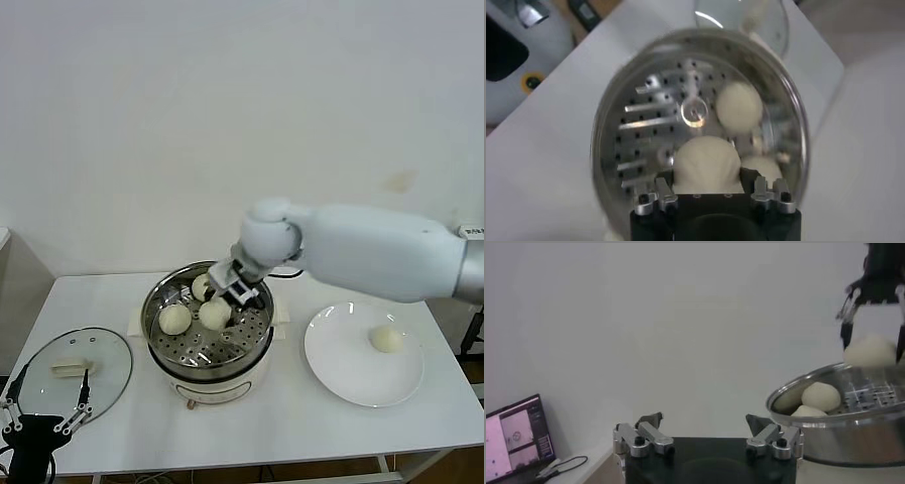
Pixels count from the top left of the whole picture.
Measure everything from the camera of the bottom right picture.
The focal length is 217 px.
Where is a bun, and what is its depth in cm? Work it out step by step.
Pixel: (871, 350)
Endpoints: (869, 334), (869, 366)
Size in the image = 366 − 334 = 32 px
True size ≈ 5.5 cm
Depth = focal length × true size / size in the image = 217 × 5.5 / 32 = 37.3 cm
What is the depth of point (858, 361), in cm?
36.6
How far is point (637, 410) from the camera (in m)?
0.774
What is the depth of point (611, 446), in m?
0.705
